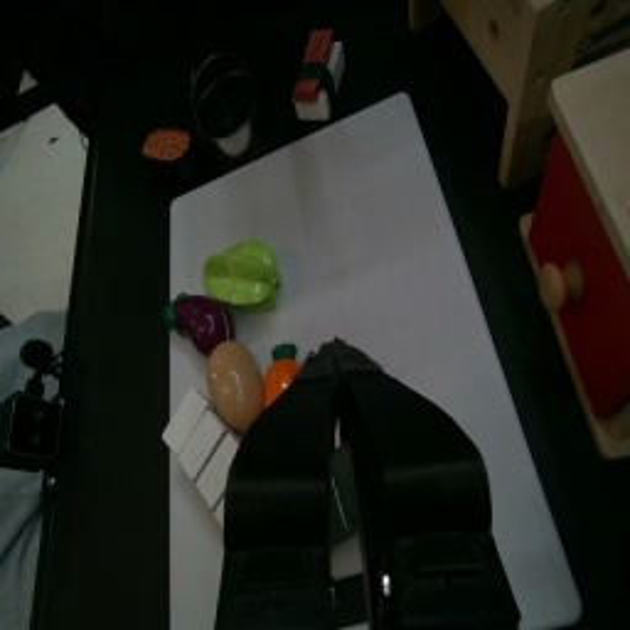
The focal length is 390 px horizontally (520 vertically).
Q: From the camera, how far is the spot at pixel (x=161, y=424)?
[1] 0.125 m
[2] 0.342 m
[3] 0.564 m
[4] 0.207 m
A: [2]
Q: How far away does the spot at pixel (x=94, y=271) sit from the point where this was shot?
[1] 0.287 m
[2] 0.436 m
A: [2]
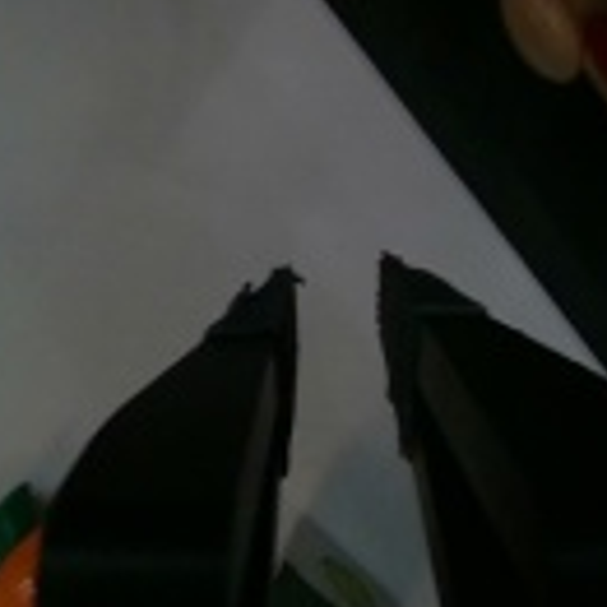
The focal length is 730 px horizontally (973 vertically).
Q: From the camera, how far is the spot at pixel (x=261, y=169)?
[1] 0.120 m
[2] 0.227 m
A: [2]
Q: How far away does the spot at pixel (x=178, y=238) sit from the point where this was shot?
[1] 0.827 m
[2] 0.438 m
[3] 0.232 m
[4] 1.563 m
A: [3]
